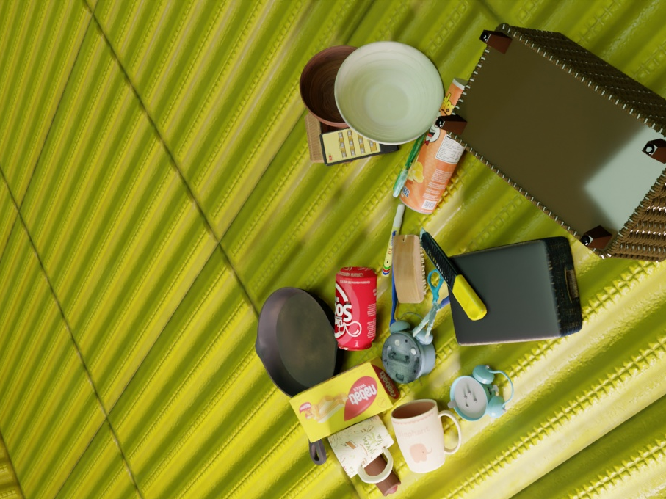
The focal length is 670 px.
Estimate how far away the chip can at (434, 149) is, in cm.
106.8
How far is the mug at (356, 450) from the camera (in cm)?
120.0
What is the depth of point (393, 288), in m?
1.180
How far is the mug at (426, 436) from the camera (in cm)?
113.9
